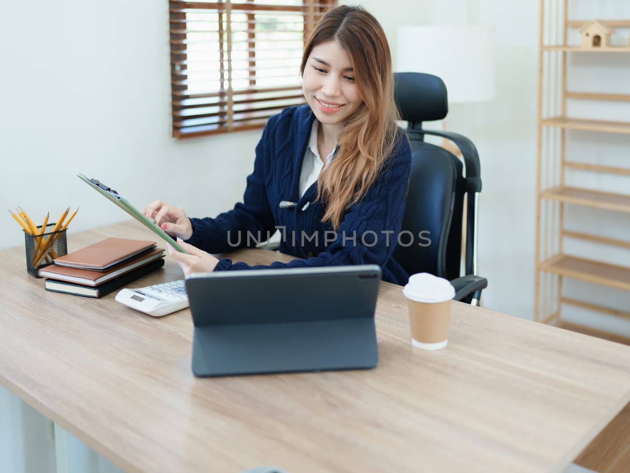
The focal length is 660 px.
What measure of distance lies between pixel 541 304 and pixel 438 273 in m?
1.46

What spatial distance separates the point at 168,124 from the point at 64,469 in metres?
1.22

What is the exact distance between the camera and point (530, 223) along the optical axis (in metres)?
3.18

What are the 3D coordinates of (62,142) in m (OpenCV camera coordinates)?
(-0.76, -0.28, 2.00)

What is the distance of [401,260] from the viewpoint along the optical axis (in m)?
2.00

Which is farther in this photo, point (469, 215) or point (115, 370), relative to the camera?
point (469, 215)

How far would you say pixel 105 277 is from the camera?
1.55m

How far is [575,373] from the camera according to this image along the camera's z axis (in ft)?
3.77

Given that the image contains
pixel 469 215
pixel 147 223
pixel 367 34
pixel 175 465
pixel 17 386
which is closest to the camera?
pixel 175 465

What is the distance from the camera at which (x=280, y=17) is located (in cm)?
262

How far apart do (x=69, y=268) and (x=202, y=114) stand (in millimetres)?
961

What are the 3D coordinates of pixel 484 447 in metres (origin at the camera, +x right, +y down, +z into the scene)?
(0.24, 0.30, 0.94)

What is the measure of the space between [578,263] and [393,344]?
78.3 inches

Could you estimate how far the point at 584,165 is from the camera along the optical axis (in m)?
2.89

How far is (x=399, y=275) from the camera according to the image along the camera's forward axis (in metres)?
1.87

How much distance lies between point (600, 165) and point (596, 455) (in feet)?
4.14

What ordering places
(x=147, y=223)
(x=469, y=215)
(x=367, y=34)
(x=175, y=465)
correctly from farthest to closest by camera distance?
(x=469, y=215), (x=367, y=34), (x=147, y=223), (x=175, y=465)

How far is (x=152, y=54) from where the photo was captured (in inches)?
86.5

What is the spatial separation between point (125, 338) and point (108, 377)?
0.17m

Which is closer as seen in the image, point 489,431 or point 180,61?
point 489,431

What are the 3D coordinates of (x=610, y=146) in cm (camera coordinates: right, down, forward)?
(128, -39, 285)

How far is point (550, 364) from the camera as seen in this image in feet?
3.89

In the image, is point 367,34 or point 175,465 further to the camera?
point 367,34
